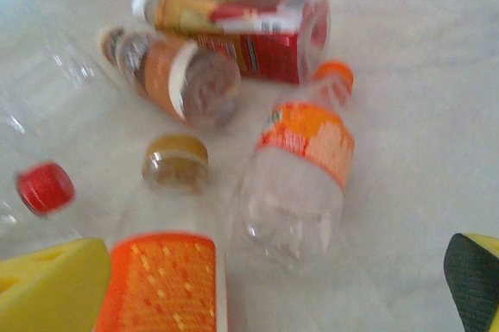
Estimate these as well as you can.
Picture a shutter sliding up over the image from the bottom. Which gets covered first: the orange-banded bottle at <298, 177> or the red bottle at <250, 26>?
The orange-banded bottle
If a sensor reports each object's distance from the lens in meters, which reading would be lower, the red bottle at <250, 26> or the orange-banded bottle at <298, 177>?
The orange-banded bottle
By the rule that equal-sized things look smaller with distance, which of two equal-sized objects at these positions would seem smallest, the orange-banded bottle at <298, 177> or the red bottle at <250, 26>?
The red bottle
